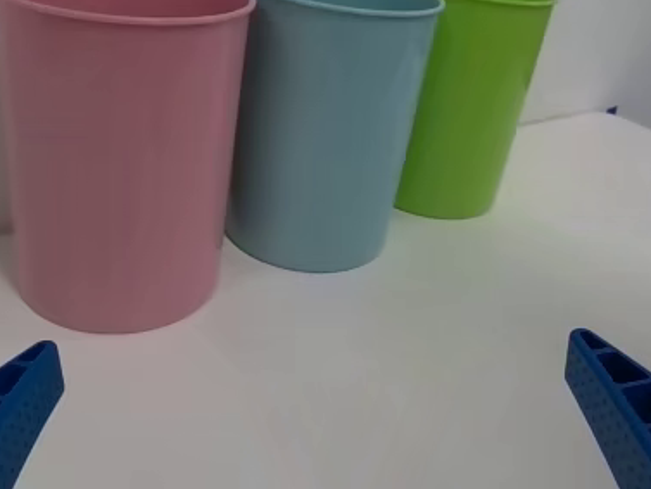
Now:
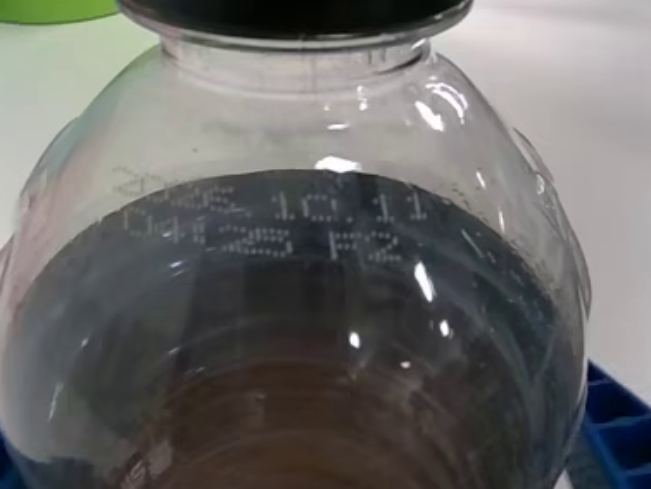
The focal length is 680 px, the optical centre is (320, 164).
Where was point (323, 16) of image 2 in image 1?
out of view
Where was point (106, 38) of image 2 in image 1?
[466, 241]
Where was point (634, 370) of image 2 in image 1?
out of view
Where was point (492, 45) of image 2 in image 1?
out of view
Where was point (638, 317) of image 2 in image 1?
out of view
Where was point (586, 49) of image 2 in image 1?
out of view
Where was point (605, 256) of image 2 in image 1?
out of view
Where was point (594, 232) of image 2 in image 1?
out of view
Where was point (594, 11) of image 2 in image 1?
out of view
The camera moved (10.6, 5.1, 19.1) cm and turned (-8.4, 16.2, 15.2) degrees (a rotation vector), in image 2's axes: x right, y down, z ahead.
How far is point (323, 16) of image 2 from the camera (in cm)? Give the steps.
Same point in image 1: out of view, so can't triangulate
Depth ≈ 8.5 cm
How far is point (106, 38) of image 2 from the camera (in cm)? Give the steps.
Same point in image 1: (466, 241)
Lens distortion: small
Corrected for the turn = (466, 241) rotated by (8.4, -16.2, -15.2) degrees = (275, 126)
Shift in x = 275 − 106 = 169 px
Pixels from centre = 275 − 320 = -45 px
Depth = (focal length × move right − pixels from centre × move ahead) ÷ shift = (680 × 10.6 − (-45) × 19.1) ÷ 169 = (7208 − (-859.5)) ÷ 169 = 8067.5 ÷ 169 = 47.7 cm
